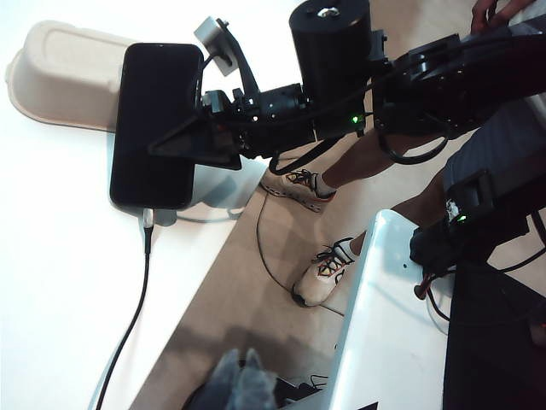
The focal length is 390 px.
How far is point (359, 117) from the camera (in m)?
0.322
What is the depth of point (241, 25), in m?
0.612
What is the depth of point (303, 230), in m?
1.345
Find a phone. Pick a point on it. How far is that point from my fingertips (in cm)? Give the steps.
Where the fingertips would meet: at (242, 361), depth ≈ 9.5 cm
Phone: at (159, 90), depth ≈ 39.8 cm
Ahead = object depth − fingertip depth = 39.8 − 9.5 = 30.3 cm
Right of the fingertips ≈ -11.4 cm
Down from the fingertips ≈ -15.7 cm
Total distance = √(ahead² + right² + down²) = √(30.3² + (-11.4)² + (-15.7)²) = 36.0 cm
